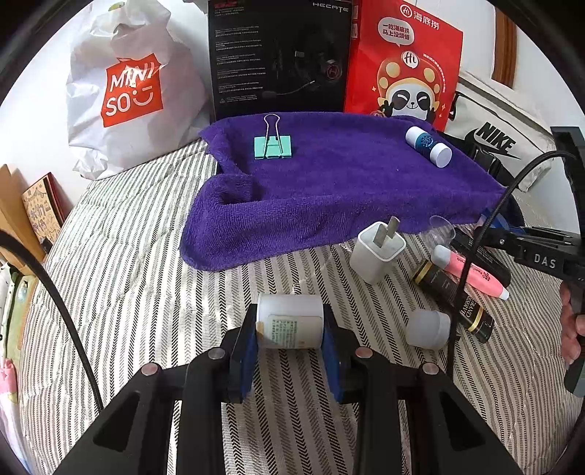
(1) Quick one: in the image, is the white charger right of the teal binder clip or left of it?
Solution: Right
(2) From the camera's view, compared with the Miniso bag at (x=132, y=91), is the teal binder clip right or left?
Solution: Right
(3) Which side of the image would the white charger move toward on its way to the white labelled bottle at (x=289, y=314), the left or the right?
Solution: Left
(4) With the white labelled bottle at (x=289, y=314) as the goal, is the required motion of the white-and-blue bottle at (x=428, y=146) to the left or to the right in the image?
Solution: Left
